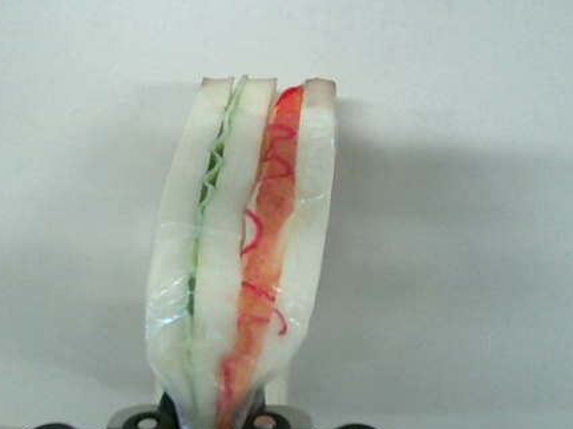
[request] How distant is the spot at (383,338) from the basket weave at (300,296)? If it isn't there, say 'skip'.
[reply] skip
[request] Where in the image can you see the sandwich? If it isn't there, say 'skip'.
[reply] (246,276)
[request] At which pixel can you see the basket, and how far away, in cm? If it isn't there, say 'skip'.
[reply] skip
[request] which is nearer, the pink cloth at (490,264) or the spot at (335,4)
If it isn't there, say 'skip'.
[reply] skip
